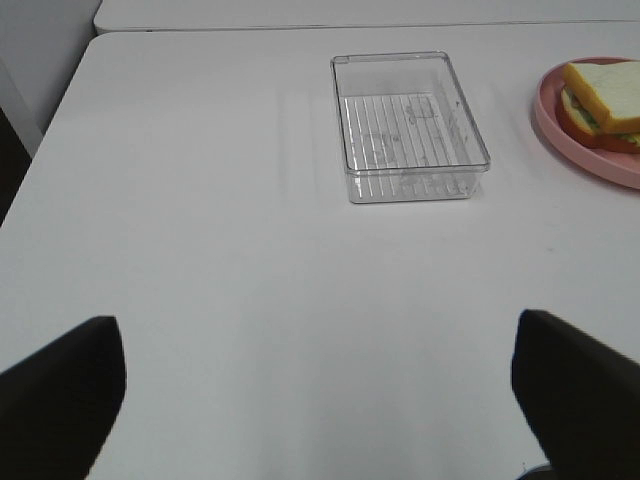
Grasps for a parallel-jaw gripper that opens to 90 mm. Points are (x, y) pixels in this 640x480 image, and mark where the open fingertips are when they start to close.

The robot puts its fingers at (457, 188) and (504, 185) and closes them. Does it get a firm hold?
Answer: No

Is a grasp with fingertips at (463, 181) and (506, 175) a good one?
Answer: No

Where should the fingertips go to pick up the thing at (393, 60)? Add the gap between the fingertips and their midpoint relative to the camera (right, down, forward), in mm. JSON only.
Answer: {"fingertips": [[320, 144], [362, 140]], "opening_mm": 46, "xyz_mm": [26, -81, 530]}

